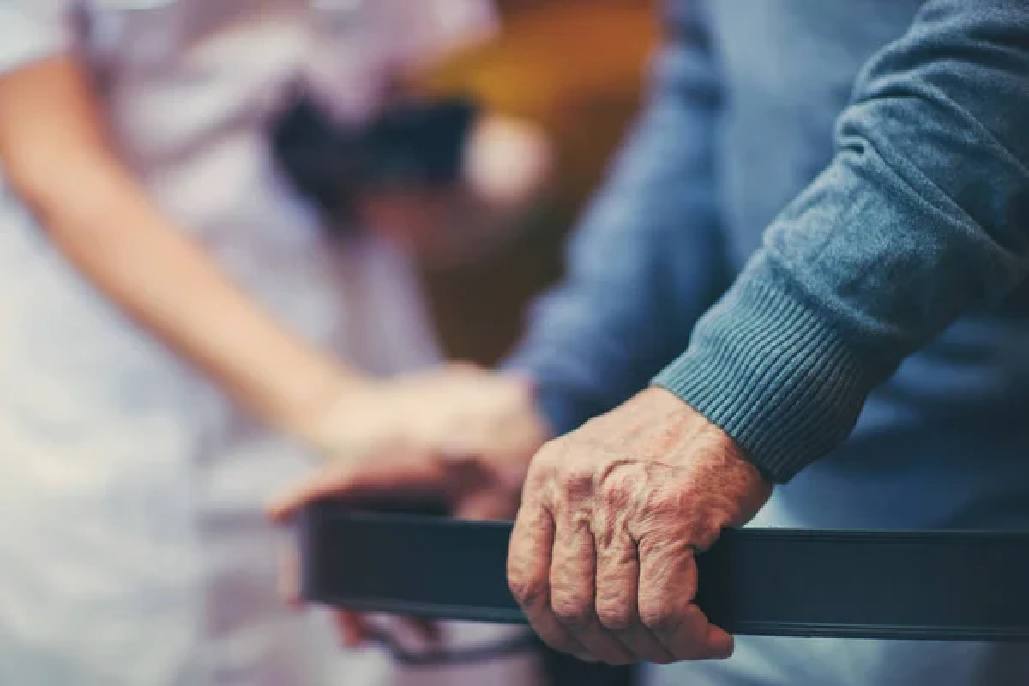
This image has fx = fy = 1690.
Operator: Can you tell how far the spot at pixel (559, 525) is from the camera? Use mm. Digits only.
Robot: 761
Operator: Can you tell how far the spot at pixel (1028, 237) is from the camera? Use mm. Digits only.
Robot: 749
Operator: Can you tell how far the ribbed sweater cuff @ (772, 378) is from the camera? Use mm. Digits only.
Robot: 747
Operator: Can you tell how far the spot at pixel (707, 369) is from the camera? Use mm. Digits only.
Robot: 773
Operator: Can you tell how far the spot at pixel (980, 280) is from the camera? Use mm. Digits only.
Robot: 746
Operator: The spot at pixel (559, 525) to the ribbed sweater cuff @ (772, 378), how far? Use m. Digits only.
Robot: 0.116
